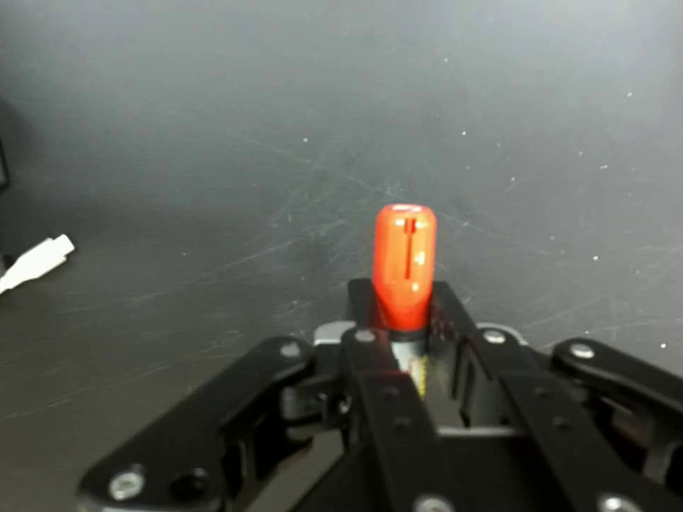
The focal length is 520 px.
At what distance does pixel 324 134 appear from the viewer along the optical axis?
0.219 m

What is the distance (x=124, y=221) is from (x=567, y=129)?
192 millimetres

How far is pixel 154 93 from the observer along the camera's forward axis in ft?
0.697

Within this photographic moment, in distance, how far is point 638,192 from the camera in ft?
0.749

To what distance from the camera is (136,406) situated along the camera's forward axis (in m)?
0.248

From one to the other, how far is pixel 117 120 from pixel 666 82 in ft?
0.739

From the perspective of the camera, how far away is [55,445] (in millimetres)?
252

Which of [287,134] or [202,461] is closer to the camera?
[202,461]

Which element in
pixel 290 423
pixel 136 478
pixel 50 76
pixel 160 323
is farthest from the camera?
pixel 160 323

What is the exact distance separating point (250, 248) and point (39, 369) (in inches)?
4.71

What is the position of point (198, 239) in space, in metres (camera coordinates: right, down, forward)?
(-0.064, -0.007, 0.228)

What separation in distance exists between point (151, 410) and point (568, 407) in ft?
0.681

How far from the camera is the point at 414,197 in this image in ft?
0.742

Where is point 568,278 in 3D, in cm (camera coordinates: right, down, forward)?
(10.0, 1.0, 23.7)

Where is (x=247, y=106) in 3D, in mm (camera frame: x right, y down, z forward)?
(-39, -62, 215)

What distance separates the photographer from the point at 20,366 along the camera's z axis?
24.0cm

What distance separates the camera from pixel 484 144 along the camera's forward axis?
22.2 centimetres

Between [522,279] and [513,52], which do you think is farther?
[522,279]

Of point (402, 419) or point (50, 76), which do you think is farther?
point (50, 76)

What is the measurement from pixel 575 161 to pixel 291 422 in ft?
0.557

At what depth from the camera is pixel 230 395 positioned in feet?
0.338

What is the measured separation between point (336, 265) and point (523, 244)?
82 millimetres

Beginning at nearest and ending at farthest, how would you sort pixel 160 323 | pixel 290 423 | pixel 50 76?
pixel 290 423
pixel 50 76
pixel 160 323
